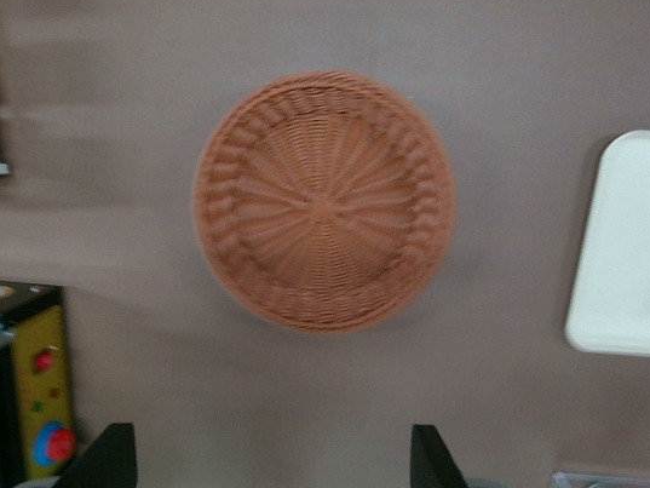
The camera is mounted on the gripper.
Relative to where the gripper currently aims, the round reddish-brown wicker basket at <323, 199> lies 1.1 inches right and 3.2 inches up.
In this image, the depth of the round reddish-brown wicker basket at <323, 199> is roughly 22.2 inches.
